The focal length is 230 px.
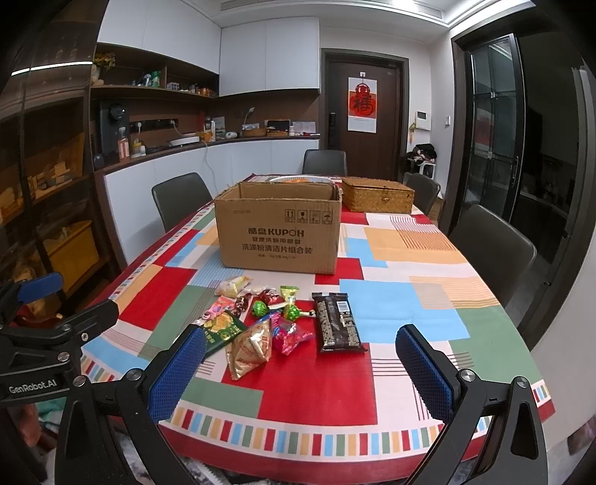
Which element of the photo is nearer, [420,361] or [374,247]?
[420,361]

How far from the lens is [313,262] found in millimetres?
438

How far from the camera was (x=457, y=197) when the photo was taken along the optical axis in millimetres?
1763

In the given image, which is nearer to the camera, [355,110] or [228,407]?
[228,407]

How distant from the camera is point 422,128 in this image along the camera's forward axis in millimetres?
2019

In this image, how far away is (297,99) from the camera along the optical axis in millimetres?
2045

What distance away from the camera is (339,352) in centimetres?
29.2

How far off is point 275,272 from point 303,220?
12.8 cm

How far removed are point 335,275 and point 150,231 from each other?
117.9 centimetres

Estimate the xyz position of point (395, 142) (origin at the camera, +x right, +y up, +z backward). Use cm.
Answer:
(111.3, 135.0, -231.5)

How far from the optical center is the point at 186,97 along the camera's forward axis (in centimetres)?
158.9

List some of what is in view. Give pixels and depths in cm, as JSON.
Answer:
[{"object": "black chocolate pack", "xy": [337, 322], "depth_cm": 31.9}, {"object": "brown triangular packet", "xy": [250, 349], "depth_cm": 25.7}, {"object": "dark green packet", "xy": [221, 331], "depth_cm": 30.6}, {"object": "pink wrapper", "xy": [289, 336], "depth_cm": 29.2}, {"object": "colourful patchwork cloth", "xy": [410, 299], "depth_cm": 38.5}, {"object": "woven basket", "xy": [377, 195], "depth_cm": 75.6}]

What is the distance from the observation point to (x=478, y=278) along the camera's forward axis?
1.409 ft

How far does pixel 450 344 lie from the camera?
0.286m

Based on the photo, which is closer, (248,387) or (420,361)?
(420,361)

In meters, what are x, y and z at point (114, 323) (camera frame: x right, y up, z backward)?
(-0.127, -0.045, -0.113)

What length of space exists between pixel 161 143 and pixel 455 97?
104.08 inches

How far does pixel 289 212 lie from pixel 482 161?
1.883m
